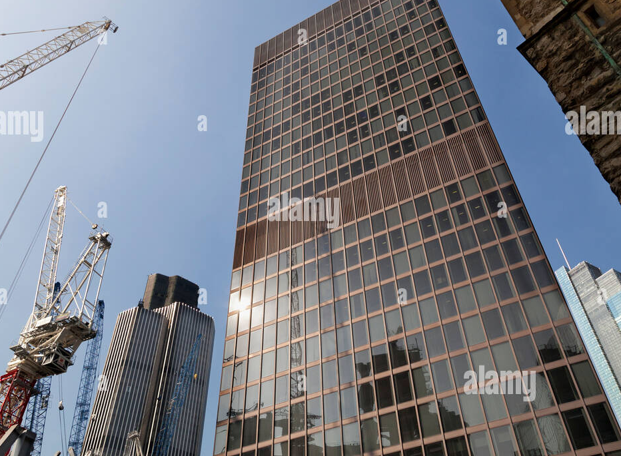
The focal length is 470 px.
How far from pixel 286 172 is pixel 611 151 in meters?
58.9

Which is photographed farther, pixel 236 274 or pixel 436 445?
pixel 236 274

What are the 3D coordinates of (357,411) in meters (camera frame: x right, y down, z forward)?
(4.18, 16.42, 41.61)

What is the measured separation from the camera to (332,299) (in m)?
50.5

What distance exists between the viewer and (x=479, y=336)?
40.1m

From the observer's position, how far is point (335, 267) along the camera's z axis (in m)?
52.8

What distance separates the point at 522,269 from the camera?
41.8m

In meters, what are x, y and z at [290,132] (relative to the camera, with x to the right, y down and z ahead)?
(-2.97, -14.26, 71.04)

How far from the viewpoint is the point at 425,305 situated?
44.5 meters

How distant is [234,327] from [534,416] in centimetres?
3255

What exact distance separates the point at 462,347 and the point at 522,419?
7.30 metres

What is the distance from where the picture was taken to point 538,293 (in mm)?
39788

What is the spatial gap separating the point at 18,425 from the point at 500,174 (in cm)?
4612

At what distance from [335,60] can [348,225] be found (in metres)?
33.0

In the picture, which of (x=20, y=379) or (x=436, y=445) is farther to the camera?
(x=20, y=379)

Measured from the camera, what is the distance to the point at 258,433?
146 feet

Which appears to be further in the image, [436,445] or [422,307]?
[422,307]

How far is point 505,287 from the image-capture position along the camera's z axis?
41.7 m

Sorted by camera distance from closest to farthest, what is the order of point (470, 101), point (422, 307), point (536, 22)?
point (536, 22)
point (422, 307)
point (470, 101)

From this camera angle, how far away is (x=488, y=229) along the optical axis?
45824mm

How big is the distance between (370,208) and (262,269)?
15305 millimetres

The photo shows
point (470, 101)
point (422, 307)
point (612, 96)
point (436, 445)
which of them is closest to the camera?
point (612, 96)

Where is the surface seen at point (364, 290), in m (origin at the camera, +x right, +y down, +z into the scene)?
(5.65, 6.56, 49.05)
